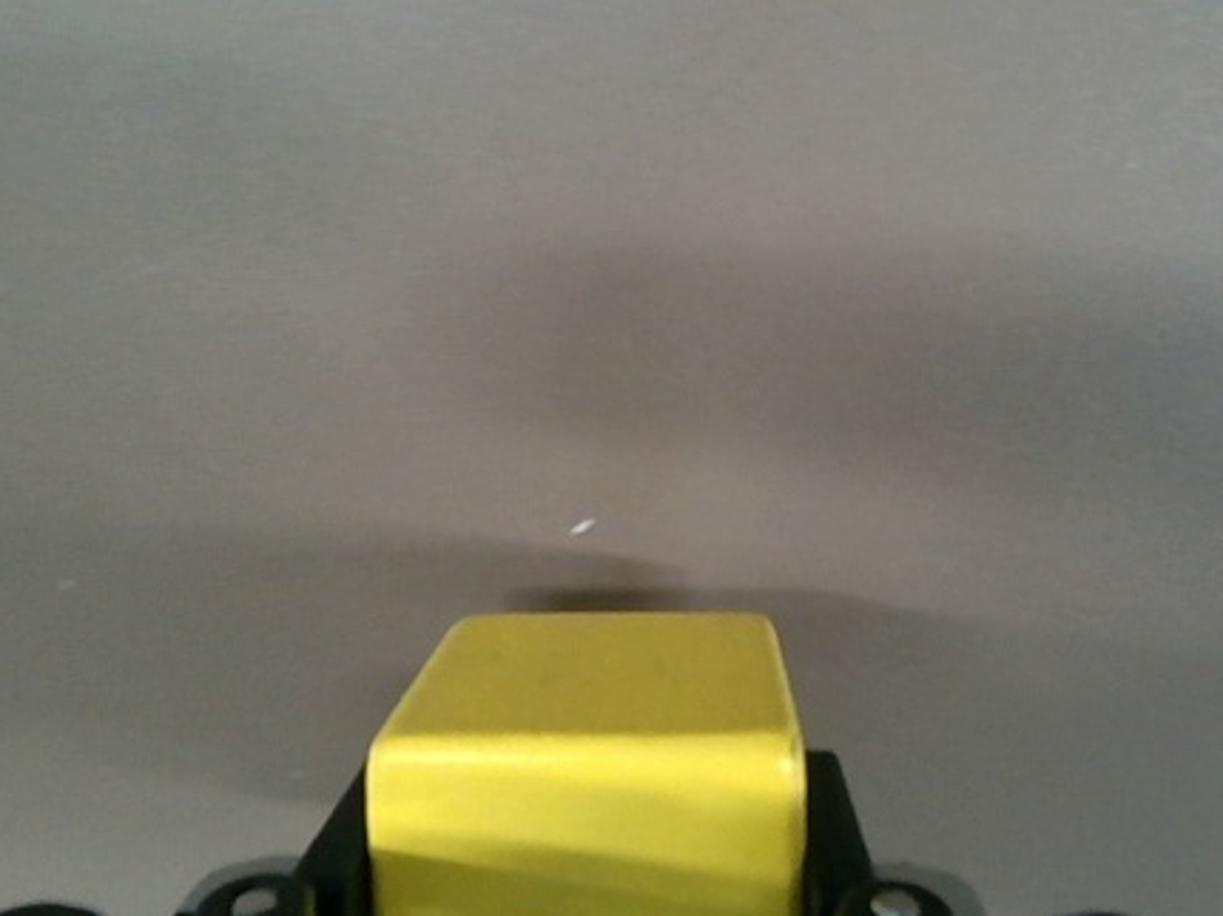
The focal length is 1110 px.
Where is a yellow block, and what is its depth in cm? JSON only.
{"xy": [584, 778], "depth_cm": 12.1}
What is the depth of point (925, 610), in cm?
19.0
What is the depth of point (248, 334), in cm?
17.5
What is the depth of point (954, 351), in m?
0.176
